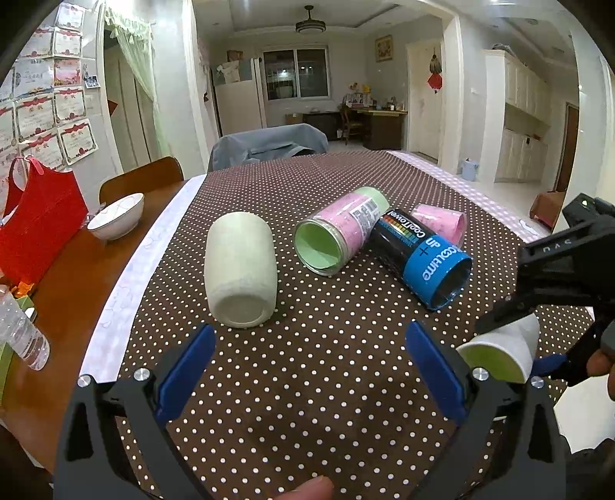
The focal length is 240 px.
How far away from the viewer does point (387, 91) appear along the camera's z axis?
3547 millimetres

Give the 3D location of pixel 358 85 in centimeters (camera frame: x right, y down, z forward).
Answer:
(109.3, -375.7, 408.7)

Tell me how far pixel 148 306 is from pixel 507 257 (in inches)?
19.79

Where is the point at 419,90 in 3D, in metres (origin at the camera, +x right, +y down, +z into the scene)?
(1.887, -2.827, 2.956)

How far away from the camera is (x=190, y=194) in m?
0.544

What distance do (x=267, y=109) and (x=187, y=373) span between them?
5225 mm

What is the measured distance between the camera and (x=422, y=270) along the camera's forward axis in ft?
0.656

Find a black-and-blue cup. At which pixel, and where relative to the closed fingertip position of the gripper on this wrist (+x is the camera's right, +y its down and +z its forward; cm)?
[426,257], offset (11.0, -3.5, 6.9)

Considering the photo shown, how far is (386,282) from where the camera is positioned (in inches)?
10.05

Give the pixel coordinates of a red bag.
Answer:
(38, 226)

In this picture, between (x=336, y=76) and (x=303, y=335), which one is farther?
(x=336, y=76)

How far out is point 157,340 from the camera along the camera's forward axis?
204 millimetres

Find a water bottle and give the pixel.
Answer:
(20,330)

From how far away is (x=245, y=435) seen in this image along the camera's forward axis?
134 mm

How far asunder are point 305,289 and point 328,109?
5.247 m

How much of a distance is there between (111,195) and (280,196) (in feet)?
2.718

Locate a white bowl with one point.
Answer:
[117,217]

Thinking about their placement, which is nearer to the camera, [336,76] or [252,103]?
[252,103]

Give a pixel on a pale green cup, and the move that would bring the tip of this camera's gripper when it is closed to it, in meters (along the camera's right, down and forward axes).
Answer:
(240, 269), offset (-0.057, -0.025, 0.065)

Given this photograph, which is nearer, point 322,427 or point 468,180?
point 322,427

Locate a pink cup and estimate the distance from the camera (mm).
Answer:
[442,223], 248 mm

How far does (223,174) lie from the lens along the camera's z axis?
0.640 meters

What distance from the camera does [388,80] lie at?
3367 millimetres
